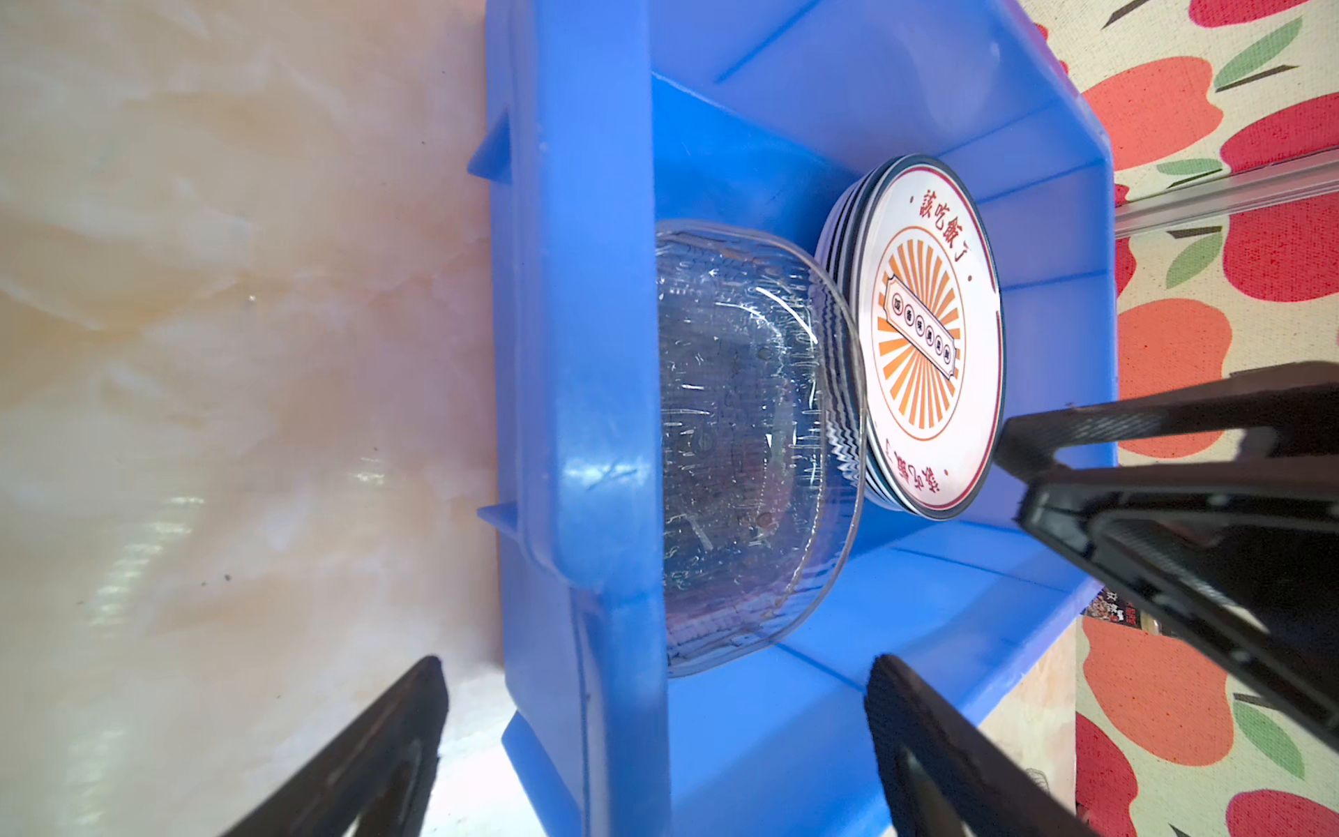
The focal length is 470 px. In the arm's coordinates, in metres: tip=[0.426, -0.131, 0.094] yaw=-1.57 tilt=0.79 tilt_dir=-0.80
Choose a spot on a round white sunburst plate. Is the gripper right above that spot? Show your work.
Round white sunburst plate: at (923, 283)
Spot straight below the gripper: (515, 582)
Error right in the picture ~ 0.223 m
Error up in the picture ~ 0.129 m
Picture right, in the arm's axes = (cos(yaw), sin(yaw)) = (cos(-1.57), sin(-1.57)) = (0.001, -1.000)
Picture up, in the arm's axes = (-sin(yaw), cos(yaw)) = (1.000, 0.001)
Move = error right * picture right + error up * picture up = 0.223 * (0.001, -1.000) + 0.129 * (1.000, 0.001) = (0.129, -0.223) m
Goal = tip + move = (0.426, -0.131) + (0.129, -0.223) = (0.555, -0.354) m
Distance to move = sqrt(0.129**2 + (-0.223)**2) = 0.258 m
Lined up (within 0.02 m)? 0.258 >= 0.02, so no
